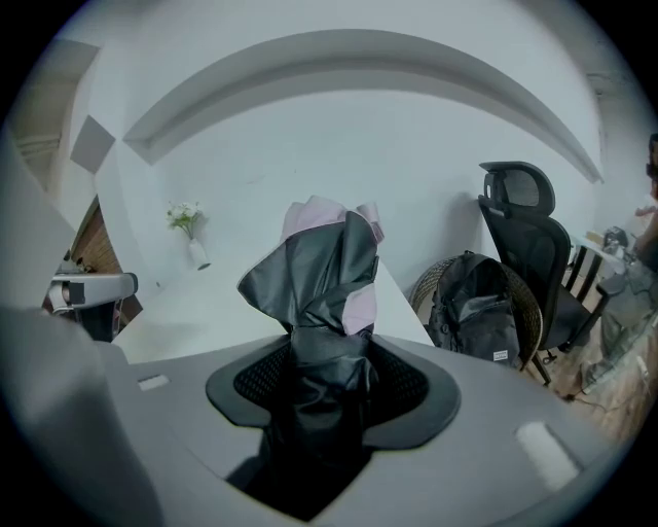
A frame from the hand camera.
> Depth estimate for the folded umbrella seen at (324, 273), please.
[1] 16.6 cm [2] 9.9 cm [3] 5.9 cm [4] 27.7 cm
2
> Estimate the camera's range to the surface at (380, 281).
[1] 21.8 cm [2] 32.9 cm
2
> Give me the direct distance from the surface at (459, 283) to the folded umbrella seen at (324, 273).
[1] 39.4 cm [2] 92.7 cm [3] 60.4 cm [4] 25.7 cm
3
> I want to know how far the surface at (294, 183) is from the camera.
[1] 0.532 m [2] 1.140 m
1
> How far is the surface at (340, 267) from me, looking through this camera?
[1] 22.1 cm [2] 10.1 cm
2
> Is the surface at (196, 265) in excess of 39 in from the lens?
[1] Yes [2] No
2
